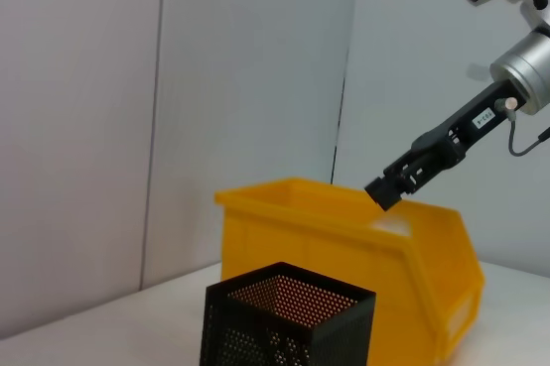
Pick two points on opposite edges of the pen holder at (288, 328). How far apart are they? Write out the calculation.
Physical span ~ 9.6 cm
Edges: (202, 333), (367, 348)
Apparent span = sqrt((367 - 202)**2 + (348 - 333)**2) = 166 px
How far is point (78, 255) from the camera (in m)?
0.534
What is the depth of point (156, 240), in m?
0.619
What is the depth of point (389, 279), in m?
0.466
